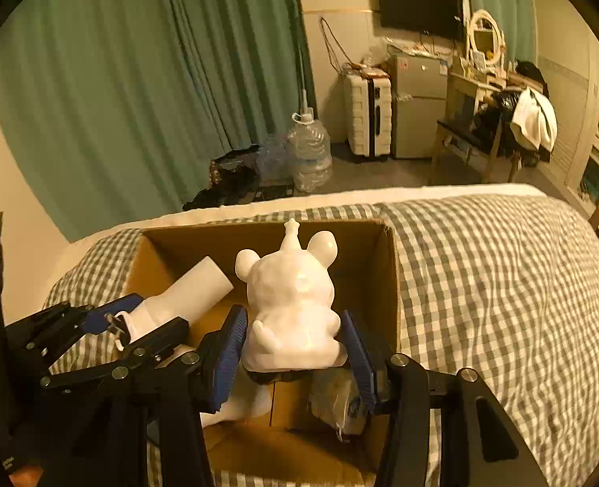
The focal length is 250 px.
**Please estimate how far the point at (x=491, y=328) lies from the point at (x=237, y=290). Answer in cm. A rough figure will do. Digits only.**
29

**How much more depth does the point at (x=328, y=190) have than the point at (x=491, y=328) (cm)? A rough figure will do. Digits only.**
132

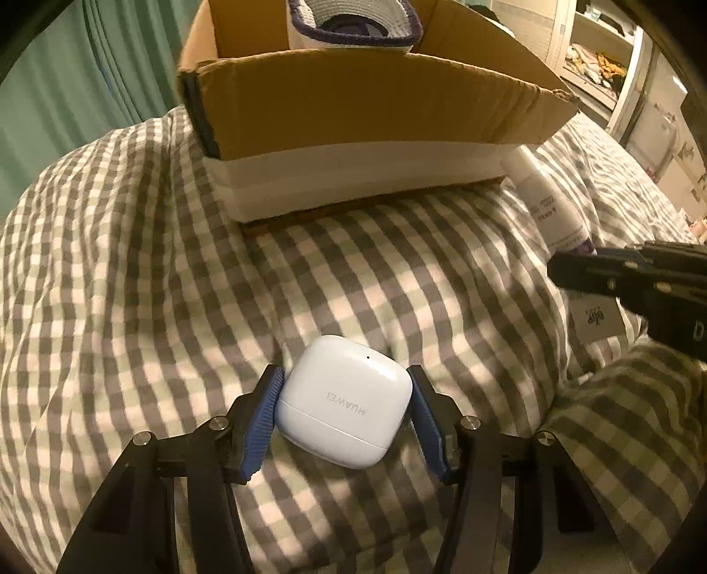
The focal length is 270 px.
**Please estimate how far the point at (x=308, y=239) lies from the point at (x=567, y=223). Answer in cm. A rough figure will do. Digits only.**
13

**How much more depth does the point at (x=178, y=403) have than the point at (x=471, y=450) (cm)? A rough figure will do. Digits only.**
4

